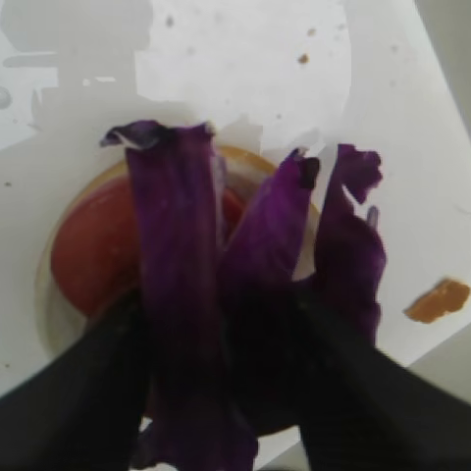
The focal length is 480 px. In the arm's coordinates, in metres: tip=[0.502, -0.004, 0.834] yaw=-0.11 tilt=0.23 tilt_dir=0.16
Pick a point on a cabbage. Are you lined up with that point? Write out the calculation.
Cabbage: at (235, 325)
Spot straight below the gripper: (220, 324)
Error right in the image ≈ 0.003 m
Error up in the image ≈ 0.002 m
Image right, in the arm's axes = (cos(yaw), sin(yaw)) = (cos(-0.11), sin(-0.11)) = (0.994, -0.110)
Image up, in the arm's axes = (-sin(yaw), cos(yaw)) = (0.110, 0.994)
Move = error right × image right + error up × image up = 0.003 × (0.994, -0.110) + 0.002 × (0.110, 0.994) = (0.003, 0.002) m
Target = tip + move = (0.502, -0.004) + (0.003, 0.002) = (0.505, -0.002) m
Length of the move = √(0.003² + 0.002²) = 0.004 m
Lined up (within 0.02 m)? 0.004 < 0.02, so yes
